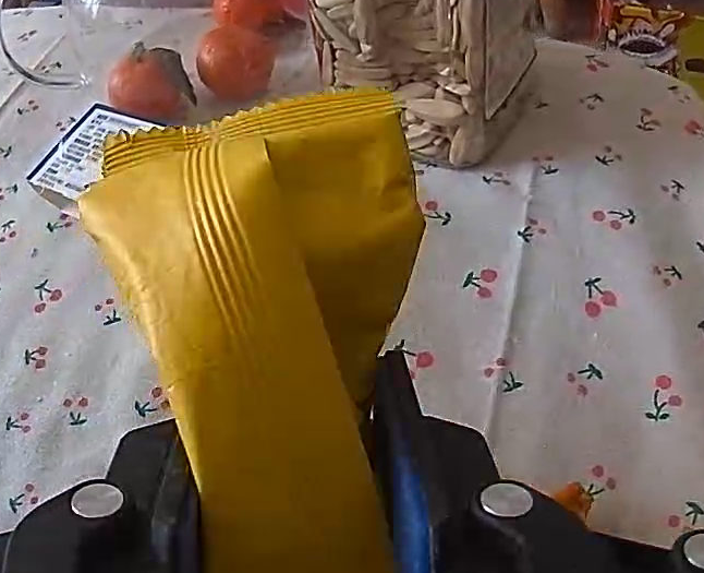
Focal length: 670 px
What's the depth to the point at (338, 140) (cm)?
11 centimetres
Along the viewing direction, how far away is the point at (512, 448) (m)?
0.21 metres
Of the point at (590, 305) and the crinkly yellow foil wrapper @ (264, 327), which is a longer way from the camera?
the point at (590, 305)
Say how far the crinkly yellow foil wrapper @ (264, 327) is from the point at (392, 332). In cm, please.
16 centimetres
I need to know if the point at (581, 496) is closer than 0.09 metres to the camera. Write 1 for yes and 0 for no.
0
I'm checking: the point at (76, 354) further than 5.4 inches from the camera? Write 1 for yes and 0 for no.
1
